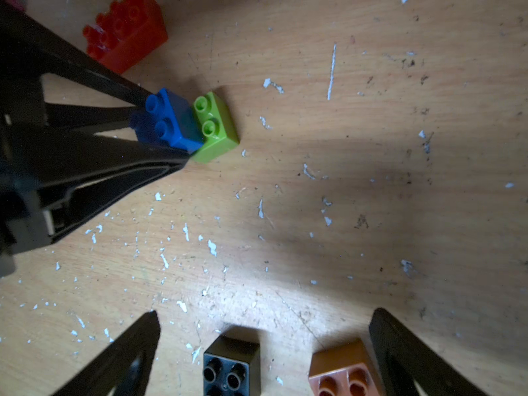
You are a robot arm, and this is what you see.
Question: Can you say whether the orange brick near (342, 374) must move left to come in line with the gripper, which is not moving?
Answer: Yes

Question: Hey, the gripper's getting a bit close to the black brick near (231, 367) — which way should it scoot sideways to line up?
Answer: Left

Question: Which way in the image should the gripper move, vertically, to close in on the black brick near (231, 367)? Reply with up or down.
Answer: Down

